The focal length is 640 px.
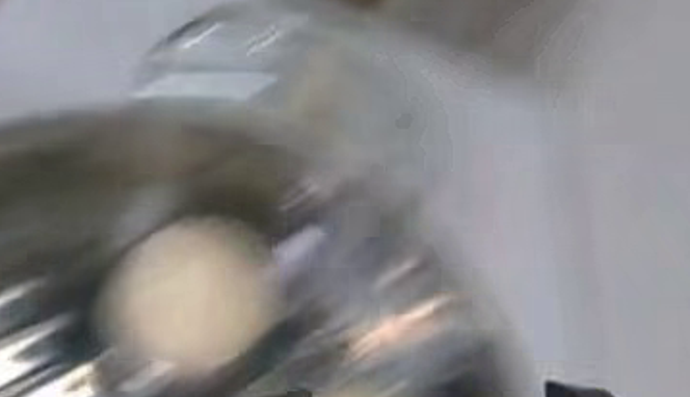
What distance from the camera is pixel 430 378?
0.327 m

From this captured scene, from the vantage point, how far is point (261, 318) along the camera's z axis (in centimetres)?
32.9

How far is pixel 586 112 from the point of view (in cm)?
71.2

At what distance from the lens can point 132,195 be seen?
34.8cm

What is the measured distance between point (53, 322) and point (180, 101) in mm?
326

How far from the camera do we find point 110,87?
59.3 cm

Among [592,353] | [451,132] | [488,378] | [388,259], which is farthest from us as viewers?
[451,132]

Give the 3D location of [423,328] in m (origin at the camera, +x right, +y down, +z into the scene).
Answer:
(0.043, 0.070, 0.338)

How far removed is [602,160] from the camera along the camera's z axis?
677mm

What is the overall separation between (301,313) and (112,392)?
0.342 ft

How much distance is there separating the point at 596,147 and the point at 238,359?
0.515m

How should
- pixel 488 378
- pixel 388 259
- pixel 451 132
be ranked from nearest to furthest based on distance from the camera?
1. pixel 488 378
2. pixel 388 259
3. pixel 451 132

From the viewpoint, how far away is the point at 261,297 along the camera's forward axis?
325mm

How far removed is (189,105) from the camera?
60.7cm

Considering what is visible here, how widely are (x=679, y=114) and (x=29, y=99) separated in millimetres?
568

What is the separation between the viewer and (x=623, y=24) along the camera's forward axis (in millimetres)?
663

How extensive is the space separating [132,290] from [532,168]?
20.80 inches

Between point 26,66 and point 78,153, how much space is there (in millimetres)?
317

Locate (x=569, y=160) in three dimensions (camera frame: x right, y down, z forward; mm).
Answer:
(268, -45, 740)

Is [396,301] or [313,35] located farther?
[313,35]

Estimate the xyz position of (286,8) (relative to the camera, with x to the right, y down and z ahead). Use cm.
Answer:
(-6.2, -20.7, 73.5)

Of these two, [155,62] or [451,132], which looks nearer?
[155,62]
